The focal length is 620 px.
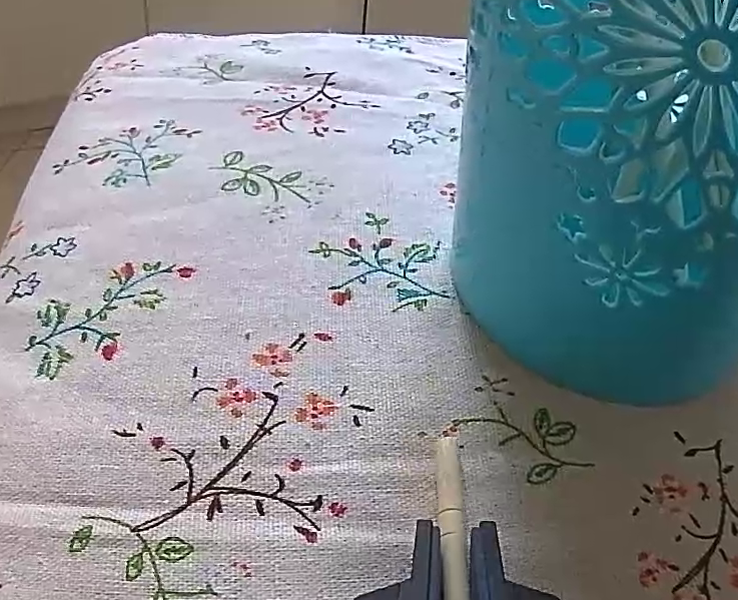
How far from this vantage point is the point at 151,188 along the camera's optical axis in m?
0.205

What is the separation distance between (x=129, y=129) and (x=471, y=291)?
0.156 m

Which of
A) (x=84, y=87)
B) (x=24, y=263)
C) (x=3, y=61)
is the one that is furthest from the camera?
(x=3, y=61)

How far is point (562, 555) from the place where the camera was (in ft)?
0.400

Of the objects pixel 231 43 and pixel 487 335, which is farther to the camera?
pixel 231 43

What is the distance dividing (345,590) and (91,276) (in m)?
0.119

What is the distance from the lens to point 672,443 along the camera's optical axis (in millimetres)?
144

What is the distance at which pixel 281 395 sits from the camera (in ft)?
0.491

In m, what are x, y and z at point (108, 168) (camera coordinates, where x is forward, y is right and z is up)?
(0.213, -0.097, 0.051)

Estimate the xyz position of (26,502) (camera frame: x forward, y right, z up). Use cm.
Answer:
(12.3, -8.2, -4.3)

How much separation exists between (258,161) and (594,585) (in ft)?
0.578

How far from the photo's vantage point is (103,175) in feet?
0.689

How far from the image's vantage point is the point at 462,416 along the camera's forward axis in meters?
0.148

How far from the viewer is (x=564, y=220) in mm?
125

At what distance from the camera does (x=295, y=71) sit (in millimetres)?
271

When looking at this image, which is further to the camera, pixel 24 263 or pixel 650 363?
pixel 24 263

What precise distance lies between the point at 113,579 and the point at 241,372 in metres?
0.061
